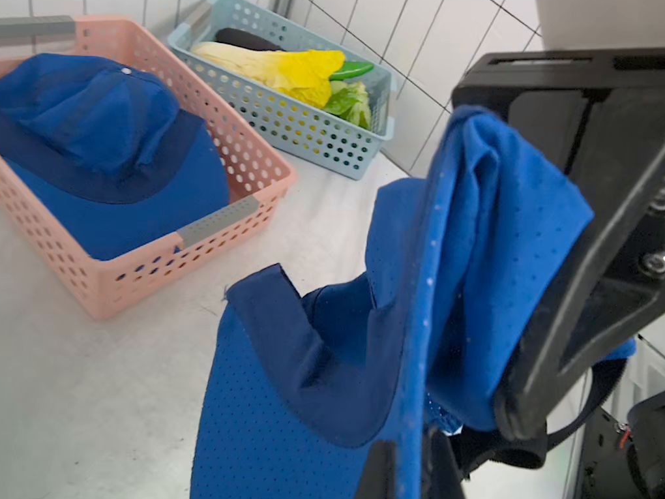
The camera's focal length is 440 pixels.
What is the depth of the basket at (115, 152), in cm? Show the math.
Real span ≈ 28.6 cm
Opposite edges: (2, 18), (206, 260)
Span in the image = √((206 - 2)² + (260 - 18)²) = 317 px
Distance = focal length · real span / span in the image = 440 · 28.6 / 317 = 39.7 cm
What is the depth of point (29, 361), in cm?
32.0
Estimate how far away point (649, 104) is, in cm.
10.7
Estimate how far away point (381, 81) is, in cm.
70.8
